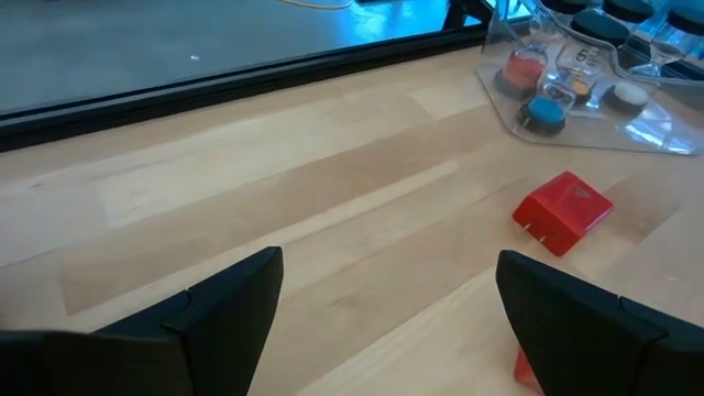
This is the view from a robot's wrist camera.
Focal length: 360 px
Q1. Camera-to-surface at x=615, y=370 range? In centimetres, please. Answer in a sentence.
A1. Its depth is about 6.4 cm.

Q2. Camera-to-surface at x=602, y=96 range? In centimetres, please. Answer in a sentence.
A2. Its depth is about 39.5 cm.

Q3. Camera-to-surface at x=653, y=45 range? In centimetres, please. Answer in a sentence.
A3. Its depth is about 34.2 cm.

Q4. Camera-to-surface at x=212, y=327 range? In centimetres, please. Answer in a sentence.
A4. Its depth is about 6.7 cm.

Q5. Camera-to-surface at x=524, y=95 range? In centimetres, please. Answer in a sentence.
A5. Its depth is about 38.2 cm.

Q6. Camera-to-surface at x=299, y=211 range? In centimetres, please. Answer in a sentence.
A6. Its depth is about 25.3 cm.

